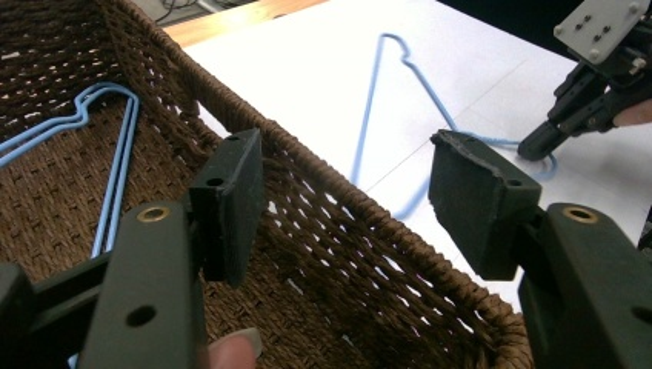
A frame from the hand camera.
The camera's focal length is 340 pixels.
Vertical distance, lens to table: 9.1 in
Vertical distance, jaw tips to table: 6.0 in
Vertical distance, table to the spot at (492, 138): 0.0 in
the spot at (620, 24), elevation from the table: 5.6 in
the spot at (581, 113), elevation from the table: 2.5 in
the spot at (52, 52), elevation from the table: 2.4 in
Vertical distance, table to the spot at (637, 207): 0.0 in
